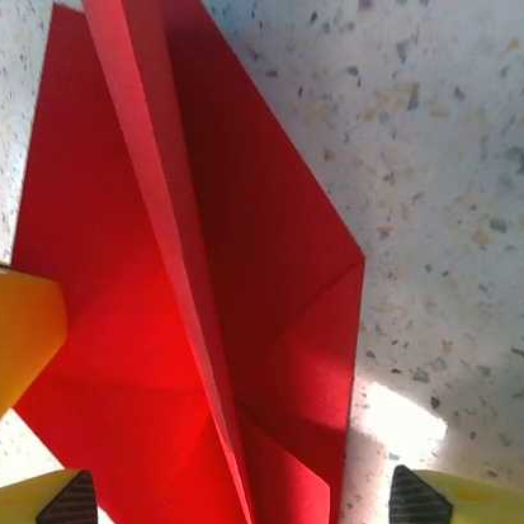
Q1. I need to point straight at the layered red paper at (x=123, y=193). How much left/right, how much up/down?
[a] left 2.9 cm, up 4.4 cm
[b] right 2.9 cm, up 4.4 cm
[c] right 2.9 cm, down 4.4 cm
[d] left 2.9 cm, down 4.4 cm
A1. [a]

Q2. For this image, determine the depth of the layered red paper at (x=123, y=193).
[a] 12.2 cm
[b] 2.9 cm
[c] 1.4 cm
[d] 5.9 cm
A2. [a]

